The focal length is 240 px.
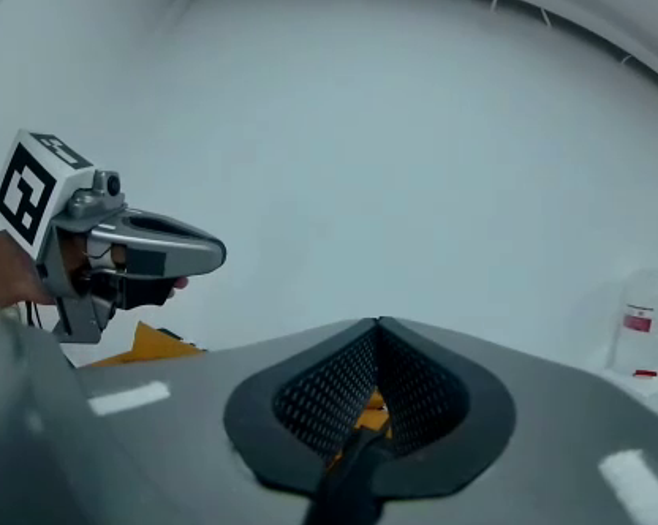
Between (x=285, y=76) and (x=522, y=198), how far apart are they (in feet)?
3.934

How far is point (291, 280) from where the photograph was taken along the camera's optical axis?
3.063 ft

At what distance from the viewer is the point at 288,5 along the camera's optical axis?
2.983ft

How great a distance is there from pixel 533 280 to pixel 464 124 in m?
0.711

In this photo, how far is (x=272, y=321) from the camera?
3.128 feet

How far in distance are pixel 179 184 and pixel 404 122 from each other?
1064 millimetres

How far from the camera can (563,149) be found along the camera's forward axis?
2.164 ft

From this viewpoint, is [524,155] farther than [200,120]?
No

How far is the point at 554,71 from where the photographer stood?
0.617 metres

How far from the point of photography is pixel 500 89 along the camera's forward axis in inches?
27.86

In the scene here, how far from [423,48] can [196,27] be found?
146.6 centimetres

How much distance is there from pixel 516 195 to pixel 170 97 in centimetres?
183.3

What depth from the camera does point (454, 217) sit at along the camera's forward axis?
79.7cm

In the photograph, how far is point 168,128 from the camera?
3.519 feet

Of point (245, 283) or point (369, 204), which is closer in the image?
point (369, 204)

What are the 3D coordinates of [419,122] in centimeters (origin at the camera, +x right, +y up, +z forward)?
(35.4, 56.0, 80.4)

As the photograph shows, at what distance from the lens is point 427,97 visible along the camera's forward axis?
0.790 m

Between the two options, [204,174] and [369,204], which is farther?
[204,174]

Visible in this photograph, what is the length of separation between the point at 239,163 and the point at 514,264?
1211 mm

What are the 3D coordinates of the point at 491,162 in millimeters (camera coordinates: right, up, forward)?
(638, 383, 749)

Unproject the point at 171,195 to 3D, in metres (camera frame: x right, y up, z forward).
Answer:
(-0.767, 0.284, 1.062)
